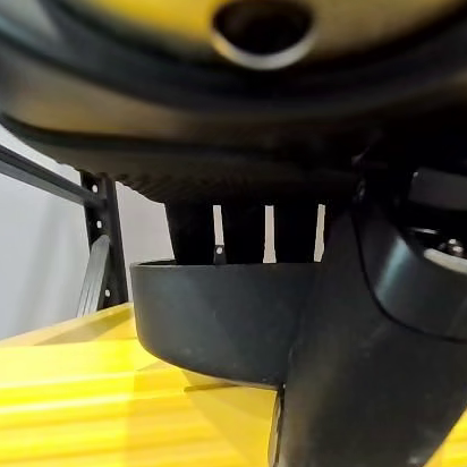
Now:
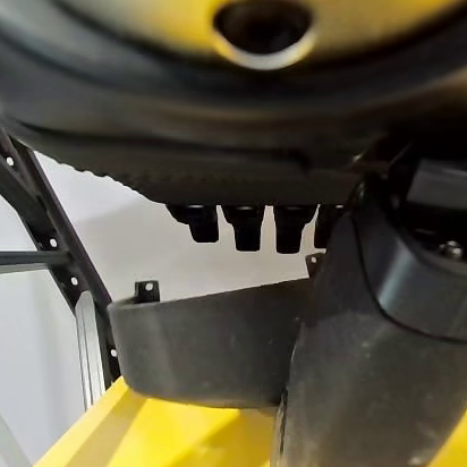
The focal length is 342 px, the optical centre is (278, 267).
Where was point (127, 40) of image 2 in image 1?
on the gripper
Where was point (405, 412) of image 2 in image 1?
on the gripper
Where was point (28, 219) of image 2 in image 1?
hidden
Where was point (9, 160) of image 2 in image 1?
hidden
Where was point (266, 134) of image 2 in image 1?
on the gripper
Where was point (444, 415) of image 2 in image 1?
on the gripper
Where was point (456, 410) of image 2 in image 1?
on the gripper
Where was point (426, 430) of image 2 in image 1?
on the gripper
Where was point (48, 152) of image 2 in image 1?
on the gripper
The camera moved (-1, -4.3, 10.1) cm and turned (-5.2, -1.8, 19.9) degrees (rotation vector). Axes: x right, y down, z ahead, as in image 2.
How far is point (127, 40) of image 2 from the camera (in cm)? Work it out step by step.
Match in image 1: it moves with the camera, so can't triangulate
Estimated depth ≈ 4.4 cm
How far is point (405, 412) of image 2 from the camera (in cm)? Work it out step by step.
Match in image 1: it moves with the camera, so can't triangulate
Estimated depth ≈ 6.8 cm
